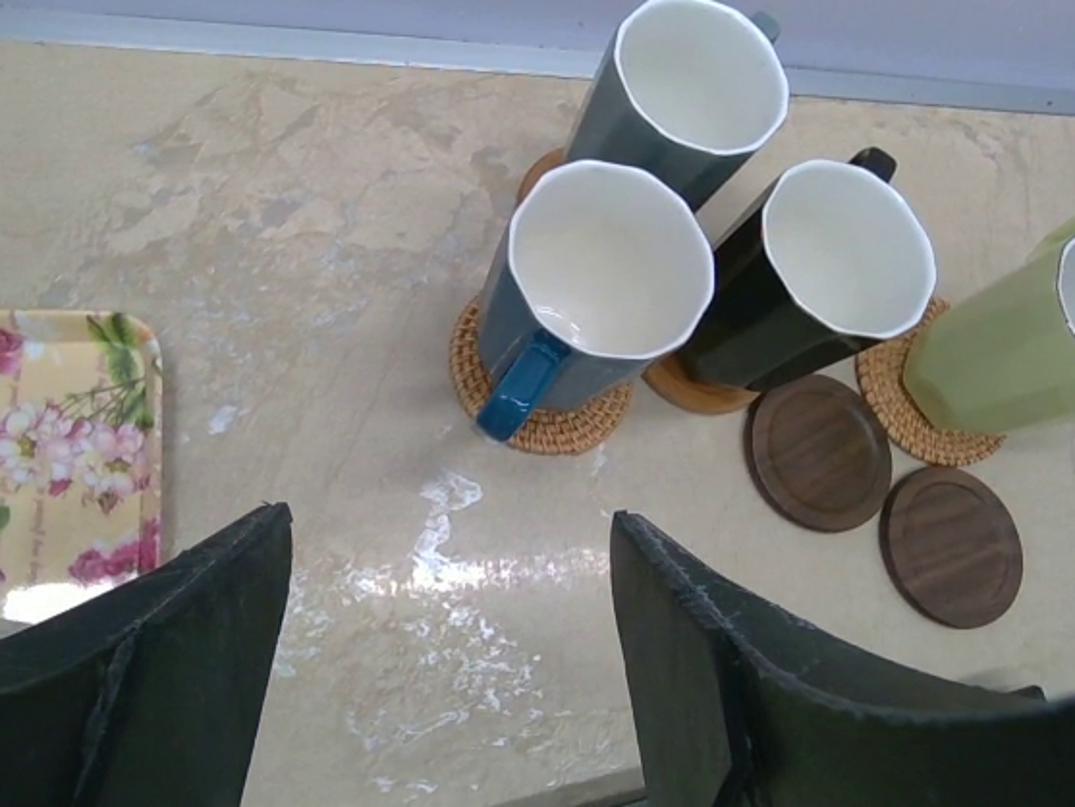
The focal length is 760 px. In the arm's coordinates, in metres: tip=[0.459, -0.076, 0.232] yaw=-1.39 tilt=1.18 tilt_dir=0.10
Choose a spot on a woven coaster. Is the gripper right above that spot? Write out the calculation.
Woven coaster: pixel (879, 367)
Spot straight below the gripper: (377, 604)
Error right in the image ≈ 0.287 m
Error up in the image ≈ 0.139 m
Image right, in the arm's axes = (cos(yaw), sin(yaw)) = (cos(-1.39), sin(-1.39)) = (0.180, -0.984)
Image up, in the arm's axes = (-sin(yaw), cos(yaw)) = (0.984, 0.180)
Move = error right × image right + error up × image up = 0.287 × (0.180, -0.984) + 0.139 × (0.984, 0.180) = (0.188, -0.257) m
New position = tip + move = (0.459, -0.076) + (0.188, -0.257) = (0.647, -0.333) m
Length of the move = √(0.188² + (-0.257)²) = 0.318 m
Lined up (within 0.02 m)? 0.318 ≥ 0.02, so no
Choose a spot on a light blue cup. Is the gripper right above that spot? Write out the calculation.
Light blue cup: pixel (601, 280)
Spot straight below the gripper: (377, 604)
Error right in the image ≈ 0.077 m
Error up in the image ≈ 0.120 m
Image right, in the arm's axes = (cos(yaw), sin(yaw)) = (cos(-1.39), sin(-1.39)) = (0.180, -0.984)
Image up, in the arm's axes = (-sin(yaw), cos(yaw)) = (0.984, 0.180)
Move = error right × image right + error up × image up = 0.077 × (0.180, -0.984) + 0.120 × (0.984, 0.180) = (0.132, -0.054) m
New position = tip + move = (0.459, -0.076) + (0.132, -0.054) = (0.591, -0.130) m
Length of the move = √(0.132² + (-0.054)²) = 0.143 m
Lined up (within 0.02 m)? 0.143 ≥ 0.02, so no
